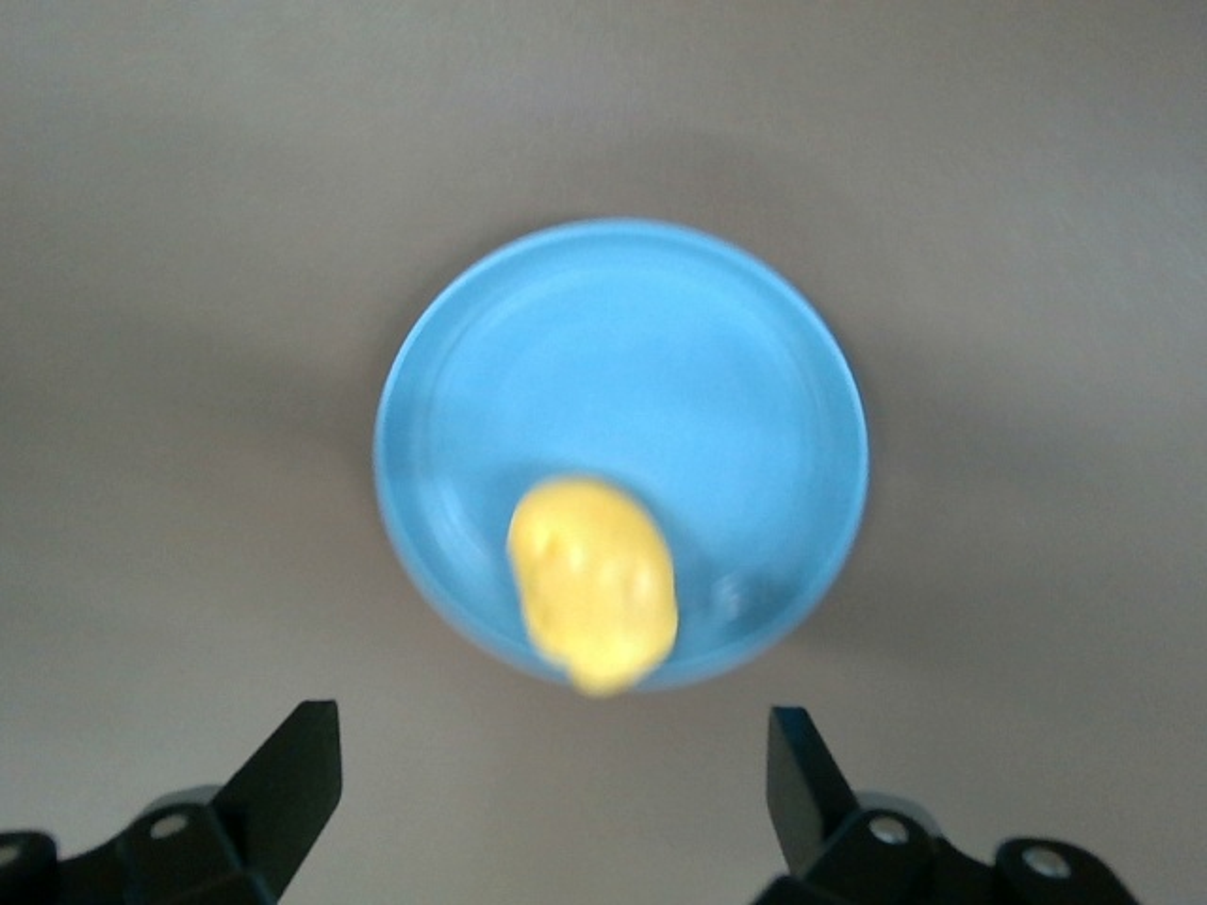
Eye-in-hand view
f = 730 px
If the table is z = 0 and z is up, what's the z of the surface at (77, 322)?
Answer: It's 0.0 cm up.
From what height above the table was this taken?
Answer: The camera is at 29.6 cm.
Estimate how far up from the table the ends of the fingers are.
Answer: I'd estimate 16.2 cm.
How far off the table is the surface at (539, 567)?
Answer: It's 3.8 cm up.
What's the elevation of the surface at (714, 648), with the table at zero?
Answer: It's 1.7 cm up.
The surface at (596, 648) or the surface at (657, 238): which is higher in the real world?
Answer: It's the surface at (596, 648).
